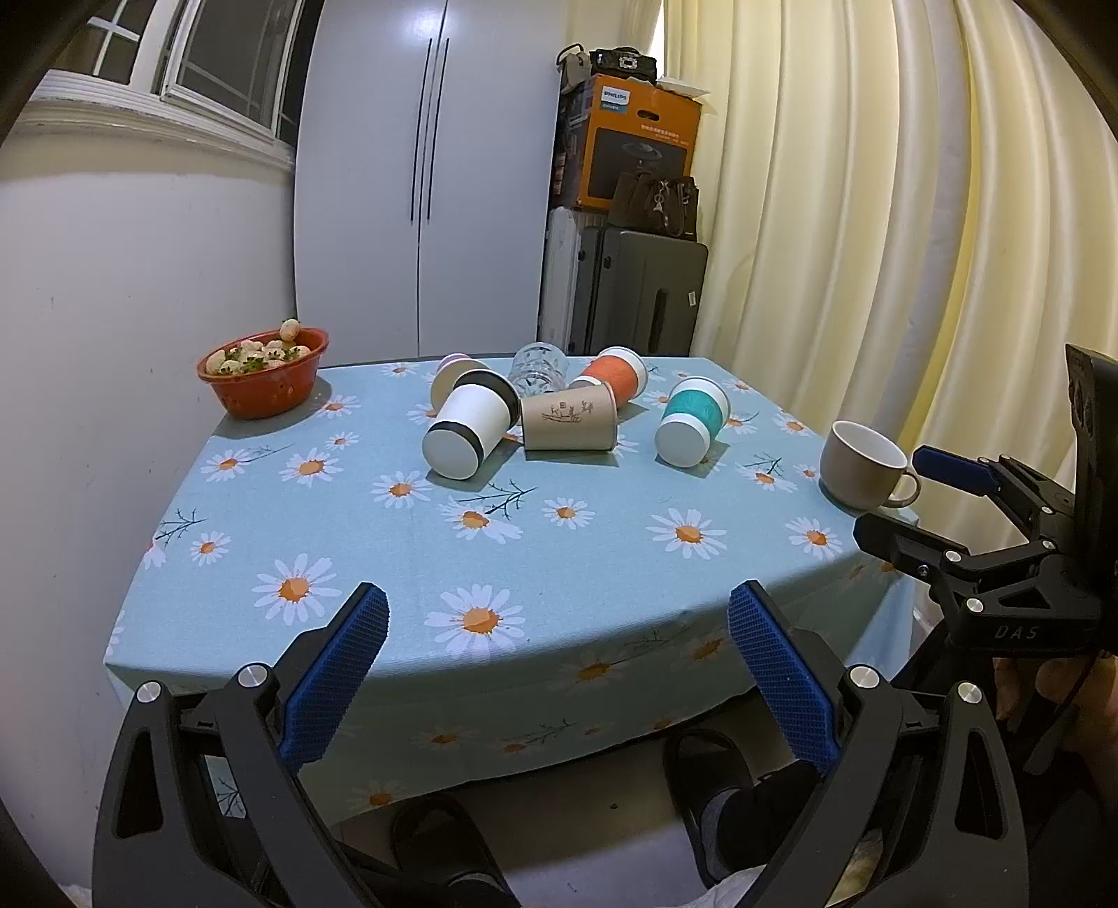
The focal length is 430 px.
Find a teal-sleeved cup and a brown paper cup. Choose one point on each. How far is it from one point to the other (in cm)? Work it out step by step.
Teal-sleeved cup: pixel (697, 411), depth ≈ 41.8 cm
Brown paper cup: pixel (576, 418), depth ≈ 40.3 cm
Gap across the image ≈ 12.2 cm
Depth gap = 41.8 - 40.3 = 1.5 cm
Total distance = sqrt(gap across the image^2 + depth gap^2) = sqrt(12.2^2 + 1.5^2) = 12.3 cm
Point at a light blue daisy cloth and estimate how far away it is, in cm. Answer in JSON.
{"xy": [557, 591], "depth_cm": 28.3}
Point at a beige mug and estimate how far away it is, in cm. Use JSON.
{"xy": [864, 464], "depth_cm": 35.9}
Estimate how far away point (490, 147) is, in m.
1.299
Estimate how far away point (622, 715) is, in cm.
34.5
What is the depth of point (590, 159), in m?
1.206
